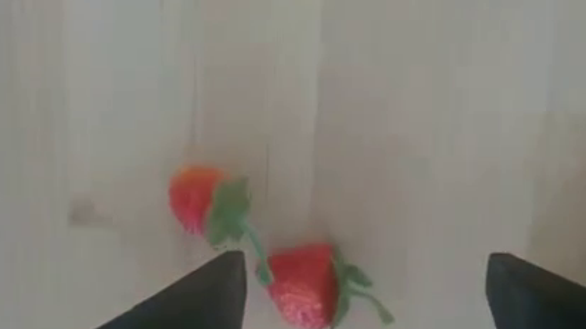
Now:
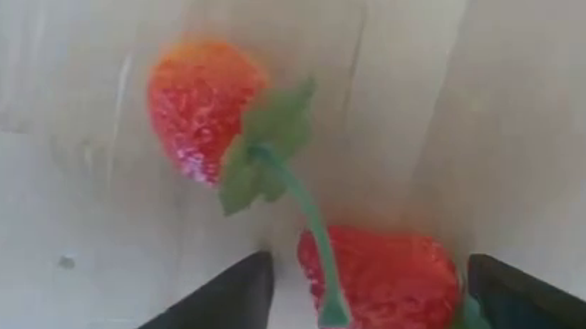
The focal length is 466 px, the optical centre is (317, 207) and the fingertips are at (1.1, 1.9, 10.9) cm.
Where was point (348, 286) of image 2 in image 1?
[282, 275]
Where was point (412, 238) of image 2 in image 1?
[318, 252]
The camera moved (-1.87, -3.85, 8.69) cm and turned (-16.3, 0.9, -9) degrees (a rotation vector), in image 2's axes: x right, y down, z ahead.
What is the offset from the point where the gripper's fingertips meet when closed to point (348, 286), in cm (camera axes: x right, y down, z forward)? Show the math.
In image 1: (282, 275)
Lens distortion: small
Corrected for the turn = (282, 275) rotated by (16.3, -0.9, 9) degrees = (275, 135)
Shift in y = 135 − 286 = -151 px
Pixels from centre = 135 − 207 = -72 px
Depth = (focal length × move down − pixels from centre × move ahead) ÷ shift = (466 × (-3.85) − (-72) × 8.69) ÷ (-151) = (-1794.1 − (-625.68)) ÷ (-151) = -1168.42 ÷ (-151) = 7.7 cm
Right of the camera = (x − centre x) × depth ÷ focal length = (348 − 317) × 7.7 ÷ 466 = 0.5 cm
Down from the camera = (y − centre y) × depth ÷ focal length = (286 − 207) × 7.7 ÷ 466 = 1.3 cm
From the fingertips = (right, down, depth) − fingertips = (0.5, 1.3, 7.7) − (1.1, 1.9, 10.9) = (-0.6, -0.6, -3.2) cm
Would the fingertips close on that exact spot? maybe
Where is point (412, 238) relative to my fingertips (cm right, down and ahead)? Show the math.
In image 1: (318, 252)
Lens distortion: small
Corrected for the turn = (318, 252) rotated by (16.3, -0.9, 9) degrees = (314, 118)
Shift in y = 118 − 238 = -120 px
Pixels from centre = 118 − 207 = -89 px
Depth = (focal length × move down − pixels from centre × move ahead) ÷ shift = (466 × (-3.85) − (-89) × 8.69) ÷ (-120) = (-1794.1 − (-773.41)) ÷ (-120) = -1020.69 ÷ (-120) = 8.5 cm
Right of the camera = (x − centre x) × depth ÷ focal length = (412 − 317) × 8.5 ÷ 466 = 1.7 cm
Down from the camera = (y − centre y) × depth ÷ focal length = (238 − 207) × 8.5 ÷ 466 = 0.6 cm
From the fingertips = (right, down, depth) − fingertips = (1.7, 0.6, 8.5) − (1.1, 1.9, 10.9) = (0.6, -1.3, -2.4) cm
Would the fingertips close on that exact spot? no
